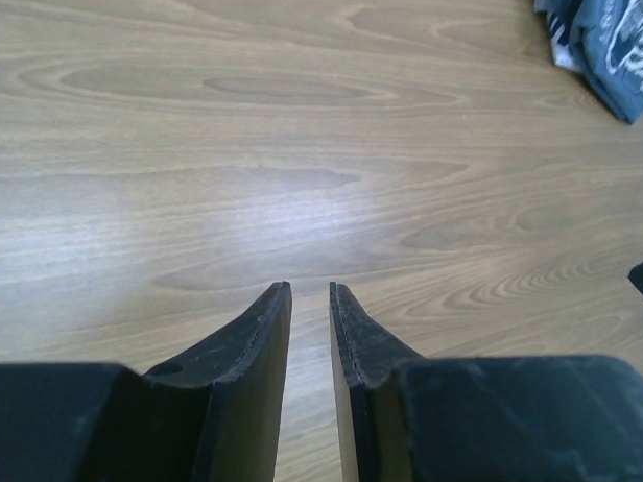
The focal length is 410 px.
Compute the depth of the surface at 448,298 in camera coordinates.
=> Approximately 15.8 inches.
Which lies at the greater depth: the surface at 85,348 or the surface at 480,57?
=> The surface at 480,57.
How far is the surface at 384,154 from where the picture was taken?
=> Approximately 15.1 inches.
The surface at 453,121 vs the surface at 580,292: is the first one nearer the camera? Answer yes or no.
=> Yes.
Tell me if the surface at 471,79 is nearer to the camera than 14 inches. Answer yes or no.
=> No.
